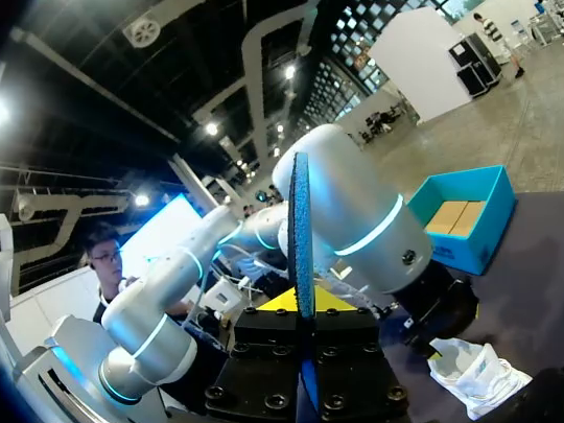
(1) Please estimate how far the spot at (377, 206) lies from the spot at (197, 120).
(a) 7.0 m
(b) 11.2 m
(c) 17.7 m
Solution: a
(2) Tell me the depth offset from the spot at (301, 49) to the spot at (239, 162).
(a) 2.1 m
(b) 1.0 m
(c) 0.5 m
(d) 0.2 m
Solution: a
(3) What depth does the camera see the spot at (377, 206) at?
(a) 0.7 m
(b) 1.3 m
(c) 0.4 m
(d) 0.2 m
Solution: d
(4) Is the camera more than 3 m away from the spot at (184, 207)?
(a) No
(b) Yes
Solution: a
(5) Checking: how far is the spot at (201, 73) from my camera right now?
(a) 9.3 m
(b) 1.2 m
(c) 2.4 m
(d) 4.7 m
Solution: d
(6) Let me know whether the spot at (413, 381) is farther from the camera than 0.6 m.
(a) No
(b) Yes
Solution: a
